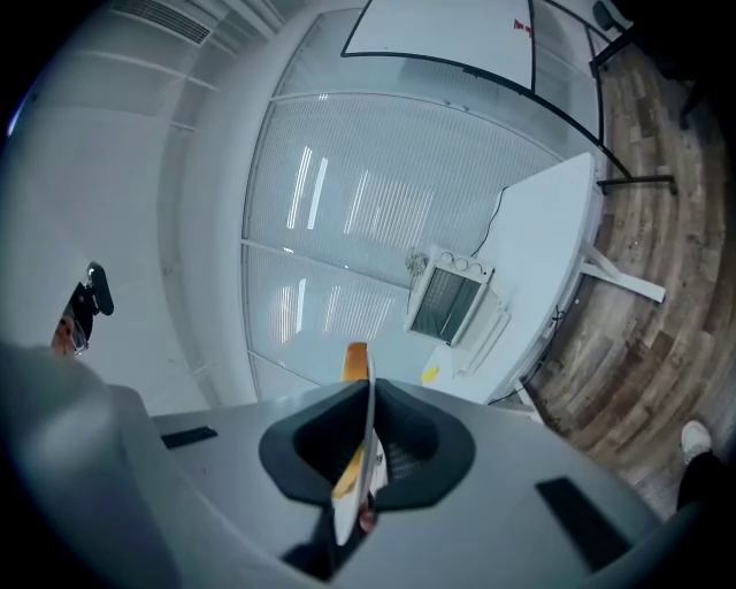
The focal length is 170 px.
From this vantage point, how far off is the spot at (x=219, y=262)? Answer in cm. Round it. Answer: The spot at (x=219, y=262) sits about 131 centimetres away.
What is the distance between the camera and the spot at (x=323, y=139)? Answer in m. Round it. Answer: That's 0.83 metres.
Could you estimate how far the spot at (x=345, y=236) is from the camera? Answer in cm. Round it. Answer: Maybe 100 centimetres.
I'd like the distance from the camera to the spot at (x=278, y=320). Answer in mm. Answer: I'd estimate 1348 millimetres.
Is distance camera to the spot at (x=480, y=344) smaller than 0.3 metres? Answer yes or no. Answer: no
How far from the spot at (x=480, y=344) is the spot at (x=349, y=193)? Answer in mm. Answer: That's roughly 986 millimetres.
